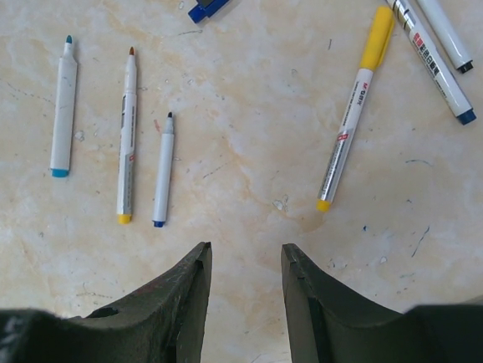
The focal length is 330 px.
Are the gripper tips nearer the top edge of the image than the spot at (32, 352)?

yes

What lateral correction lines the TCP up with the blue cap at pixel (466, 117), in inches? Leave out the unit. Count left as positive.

-5.6

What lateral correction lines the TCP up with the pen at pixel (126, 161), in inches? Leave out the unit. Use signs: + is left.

3.7

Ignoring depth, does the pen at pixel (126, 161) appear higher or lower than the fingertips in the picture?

higher

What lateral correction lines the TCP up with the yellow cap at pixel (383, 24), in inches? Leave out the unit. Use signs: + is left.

-3.5

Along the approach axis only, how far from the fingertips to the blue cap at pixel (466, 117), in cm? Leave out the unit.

9.8

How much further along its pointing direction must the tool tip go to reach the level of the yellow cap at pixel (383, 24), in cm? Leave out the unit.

14.9

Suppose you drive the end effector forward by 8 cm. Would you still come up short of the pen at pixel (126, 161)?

yes

